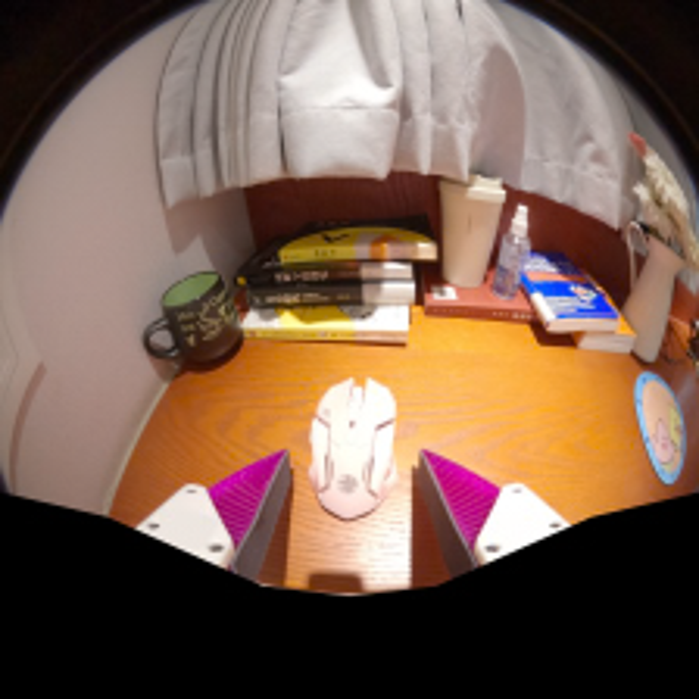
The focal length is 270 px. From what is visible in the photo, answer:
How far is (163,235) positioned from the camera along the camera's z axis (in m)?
0.260

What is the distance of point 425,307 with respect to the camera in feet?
1.139

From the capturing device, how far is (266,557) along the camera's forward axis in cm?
15.4

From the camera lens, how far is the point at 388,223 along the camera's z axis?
39.2cm

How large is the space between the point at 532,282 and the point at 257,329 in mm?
394

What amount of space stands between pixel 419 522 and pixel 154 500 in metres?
0.246

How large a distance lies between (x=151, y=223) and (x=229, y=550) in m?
0.339

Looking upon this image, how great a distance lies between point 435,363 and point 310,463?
16.9cm

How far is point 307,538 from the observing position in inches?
6.61

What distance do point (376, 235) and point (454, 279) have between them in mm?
126

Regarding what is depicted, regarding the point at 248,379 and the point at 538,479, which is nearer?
the point at 538,479

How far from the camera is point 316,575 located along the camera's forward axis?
14.3cm

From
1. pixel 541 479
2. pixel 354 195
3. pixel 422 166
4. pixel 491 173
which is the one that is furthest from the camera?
pixel 354 195

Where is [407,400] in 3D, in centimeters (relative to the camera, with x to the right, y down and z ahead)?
(5.6, 5.1, 25.9)

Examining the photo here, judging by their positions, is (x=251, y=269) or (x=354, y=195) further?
(x=354, y=195)

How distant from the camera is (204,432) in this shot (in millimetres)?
244

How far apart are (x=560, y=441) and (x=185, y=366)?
45.3 cm

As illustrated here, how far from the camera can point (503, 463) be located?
195 mm

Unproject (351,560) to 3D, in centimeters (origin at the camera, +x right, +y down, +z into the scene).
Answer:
(0.1, 15.3, 15.3)

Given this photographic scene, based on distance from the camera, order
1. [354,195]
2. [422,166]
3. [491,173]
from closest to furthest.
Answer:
[422,166]
[491,173]
[354,195]

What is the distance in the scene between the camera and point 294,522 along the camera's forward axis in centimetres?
17.8

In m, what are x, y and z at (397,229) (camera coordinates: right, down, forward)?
(0.068, -0.170, 0.360)
